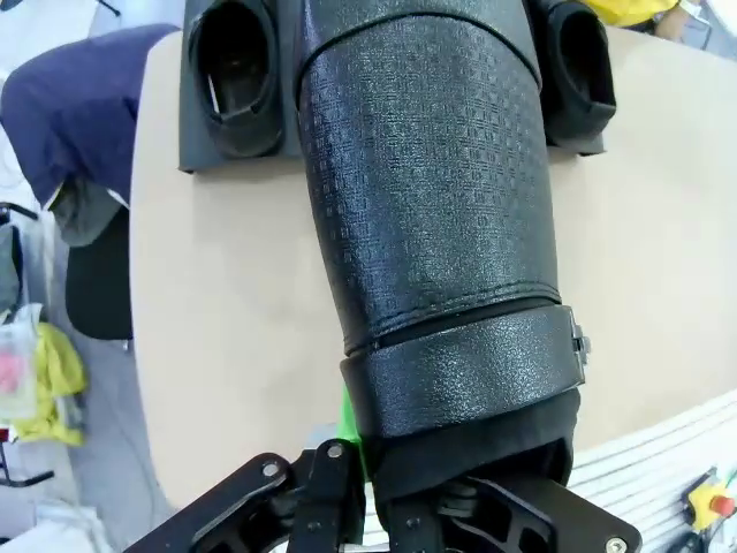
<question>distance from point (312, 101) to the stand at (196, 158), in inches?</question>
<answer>12.8in.</answer>
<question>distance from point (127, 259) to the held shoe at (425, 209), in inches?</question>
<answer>39.9in.</answer>
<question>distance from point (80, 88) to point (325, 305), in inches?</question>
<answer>28.3in.</answer>
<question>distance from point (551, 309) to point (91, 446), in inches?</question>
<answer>65.4in.</answer>
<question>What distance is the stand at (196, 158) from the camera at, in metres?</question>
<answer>0.373m.</answer>
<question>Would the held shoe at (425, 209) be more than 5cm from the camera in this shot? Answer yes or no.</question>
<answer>Yes.</answer>
